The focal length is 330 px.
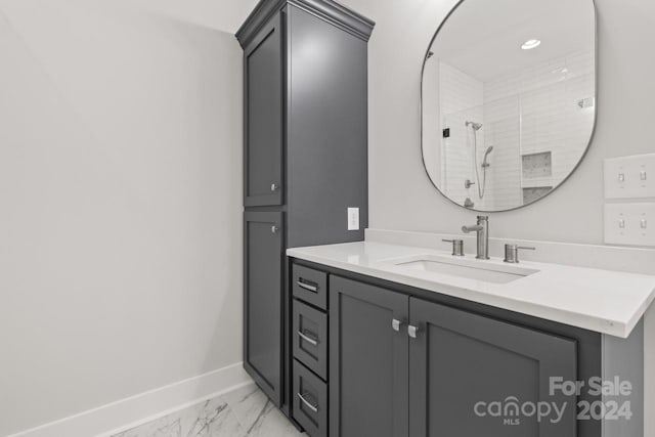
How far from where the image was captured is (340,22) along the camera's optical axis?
1.75 m

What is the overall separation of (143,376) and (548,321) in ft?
5.93

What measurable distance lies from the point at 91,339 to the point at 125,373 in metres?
0.24

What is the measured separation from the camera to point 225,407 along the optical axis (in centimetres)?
174

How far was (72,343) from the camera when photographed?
149cm

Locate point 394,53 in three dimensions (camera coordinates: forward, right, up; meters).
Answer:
(1.74, 0.36, 0.88)

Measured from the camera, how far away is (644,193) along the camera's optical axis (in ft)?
3.10

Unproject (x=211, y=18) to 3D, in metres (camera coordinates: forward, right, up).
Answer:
(1.86, -0.66, 1.14)

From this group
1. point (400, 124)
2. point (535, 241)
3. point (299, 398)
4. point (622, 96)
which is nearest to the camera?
point (622, 96)

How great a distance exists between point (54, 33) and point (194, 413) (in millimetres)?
1925

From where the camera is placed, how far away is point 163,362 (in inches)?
67.5

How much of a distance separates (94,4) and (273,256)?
145 centimetres

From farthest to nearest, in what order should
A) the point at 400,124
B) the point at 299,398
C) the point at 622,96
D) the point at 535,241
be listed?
the point at 400,124 → the point at 299,398 → the point at 535,241 → the point at 622,96

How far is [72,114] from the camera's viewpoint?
1.48m

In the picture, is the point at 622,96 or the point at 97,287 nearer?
the point at 622,96

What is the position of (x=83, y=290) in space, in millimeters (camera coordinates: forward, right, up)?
(1516, -1137, -334)

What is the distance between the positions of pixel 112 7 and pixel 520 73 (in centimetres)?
186

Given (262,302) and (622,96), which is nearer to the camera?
(622,96)

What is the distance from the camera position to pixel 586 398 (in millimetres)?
616

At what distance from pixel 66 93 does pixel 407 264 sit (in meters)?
1.69

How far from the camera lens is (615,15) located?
1015 millimetres

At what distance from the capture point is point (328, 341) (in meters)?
1.25
